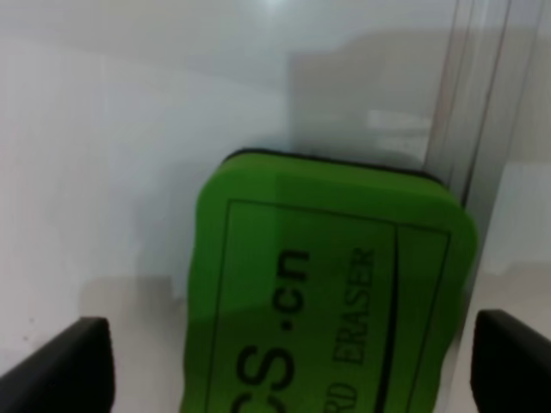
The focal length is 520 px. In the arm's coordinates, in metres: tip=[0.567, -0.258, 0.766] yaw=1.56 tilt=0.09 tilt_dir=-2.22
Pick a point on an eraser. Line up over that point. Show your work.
Eraser: pixel (327, 292)
Spot straight below the gripper: (288, 333)
Offset right in the image ≈ 0.008 m
Offset up in the image ≈ 0.011 m
Image right, in the arm's axes = (cos(yaw), sin(yaw)) = (cos(1.56), sin(1.56)) = (0.011, 1.000)
Image up, in the arm's axes = (-sin(yaw), cos(yaw)) = (-1.000, 0.011)
Move = offset right * image right + offset up * image up = 0.008 * (0.011, 1.000) + 0.011 * (-1.000, 0.011) = (-0.011, 0.008) m
New position = tip + move = (0.567, -0.258) + (-0.011, 0.008) = (0.556, -0.250) m
Distance to move = sqrt((-0.011)^2 + 0.008^2) = 0.014 m
Already lined up (within 0.02 m)? 0.014 < 0.02, so yes
